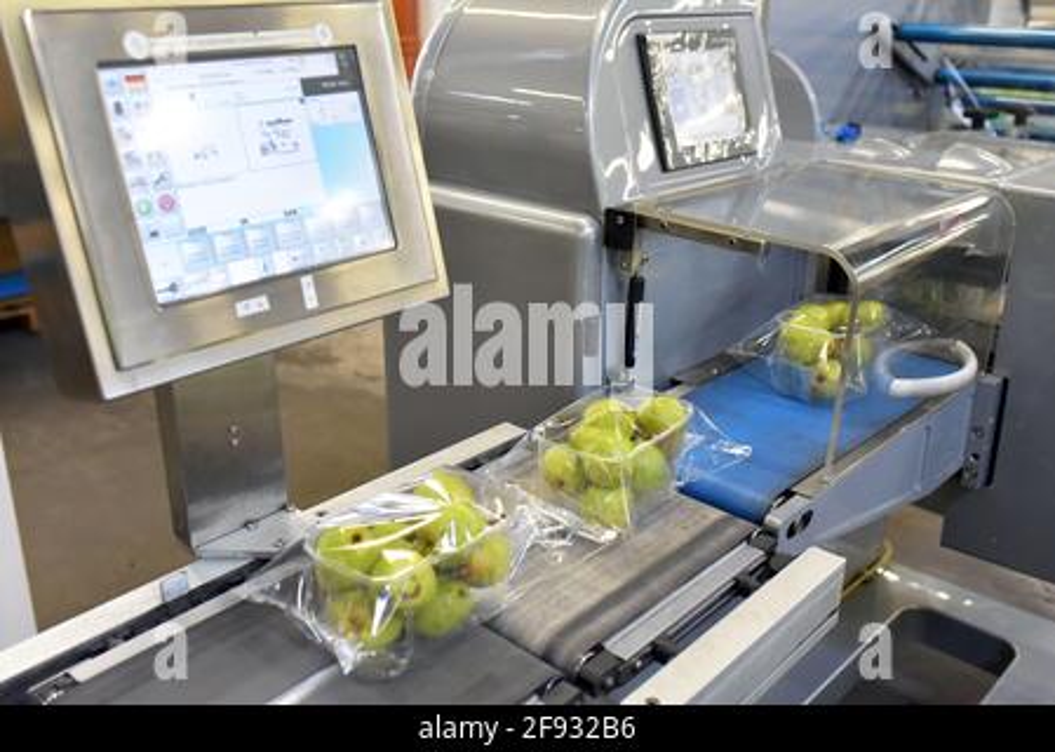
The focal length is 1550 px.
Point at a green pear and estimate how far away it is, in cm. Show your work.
Location: (363, 621)
Edges: (327, 602), (398, 640)
Size in pixels = sqrt((398 - 327)^2 + (640 - 602)^2) = 81 px
Physical size ≈ 6.8 cm
Distance from the camera = focal length * physical size / size in pixels = 1550 * 6.8 / 81 = 130.1 cm
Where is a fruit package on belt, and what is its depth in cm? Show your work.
Location: (400, 572)
Edges: (254, 600), (534, 520)
Size in pixels = sqrt((534 - 254)^2 + (600 - 520)^2) = 291 px
Physical size ≈ 25.6 cm
Distance from the camera = focal length * physical size / size in pixels = 1550 * 25.6 / 291 = 136.4 cm
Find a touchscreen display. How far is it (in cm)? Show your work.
Location: (245, 168)
Edges: (116, 149), (381, 184)
Size in pixels = sqrt((381 - 116)^2 + (184 - 149)^2) = 267 px
Physical size ≈ 23.2 cm
Distance from the camera = focal length * physical size / size in pixels = 1550 * 23.2 / 267 = 134.7 cm
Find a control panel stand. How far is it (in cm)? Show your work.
Location: (226, 461)
Edges: (217, 372), (238, 555)
Size in pixels = sqrt((238 - 217)^2 + (555 - 372)^2) = 184 px
Physical size ≈ 17.4 cm
Distance from the camera = focal length * physical size / size in pixels = 1550 * 17.4 / 184 = 146.6 cm
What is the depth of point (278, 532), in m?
1.50
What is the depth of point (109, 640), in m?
1.37
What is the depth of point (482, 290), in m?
1.92
